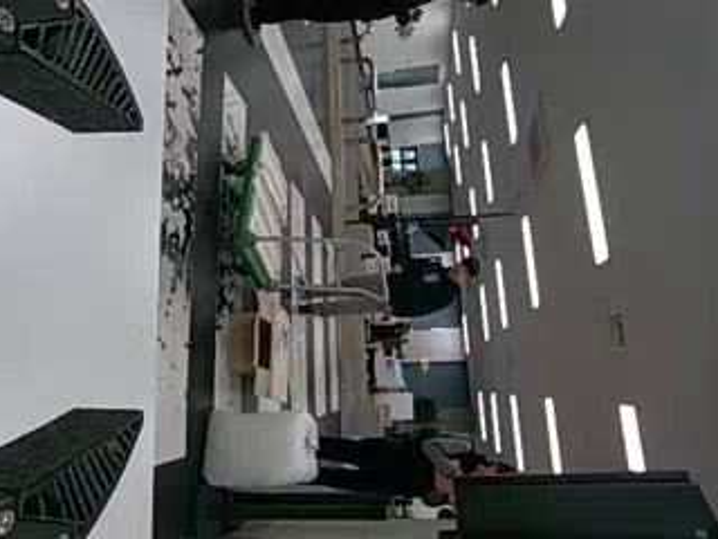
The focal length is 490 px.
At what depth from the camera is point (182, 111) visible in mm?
2393

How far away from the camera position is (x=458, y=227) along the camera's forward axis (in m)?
7.162

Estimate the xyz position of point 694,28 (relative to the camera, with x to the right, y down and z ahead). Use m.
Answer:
(1.903, -1.378, 2.909)

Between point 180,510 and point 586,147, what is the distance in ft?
14.088

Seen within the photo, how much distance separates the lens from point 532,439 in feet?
24.116

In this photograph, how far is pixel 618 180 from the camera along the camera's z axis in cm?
399.1

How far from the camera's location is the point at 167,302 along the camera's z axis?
6.924ft

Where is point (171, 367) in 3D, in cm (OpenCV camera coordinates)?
(-84.0, 43.7, 212.0)

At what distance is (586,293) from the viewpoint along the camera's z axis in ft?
15.941

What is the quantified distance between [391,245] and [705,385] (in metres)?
7.697

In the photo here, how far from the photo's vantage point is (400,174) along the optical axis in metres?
11.838

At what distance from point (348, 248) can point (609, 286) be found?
11.987 feet

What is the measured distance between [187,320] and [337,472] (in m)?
1.775

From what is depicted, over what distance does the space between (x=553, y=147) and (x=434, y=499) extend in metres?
4.081

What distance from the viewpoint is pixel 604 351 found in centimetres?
446.9

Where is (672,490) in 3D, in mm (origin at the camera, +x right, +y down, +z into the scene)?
(937, 666, 1536)

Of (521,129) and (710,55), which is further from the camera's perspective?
(521,129)

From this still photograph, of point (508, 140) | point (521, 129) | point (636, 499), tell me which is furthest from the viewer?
point (508, 140)

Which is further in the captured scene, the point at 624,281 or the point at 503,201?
the point at 503,201

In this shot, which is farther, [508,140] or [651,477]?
[508,140]

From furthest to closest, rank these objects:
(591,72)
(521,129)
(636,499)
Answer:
(521,129), (591,72), (636,499)

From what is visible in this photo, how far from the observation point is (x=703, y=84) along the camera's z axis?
283.7 centimetres

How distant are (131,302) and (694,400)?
3490 millimetres
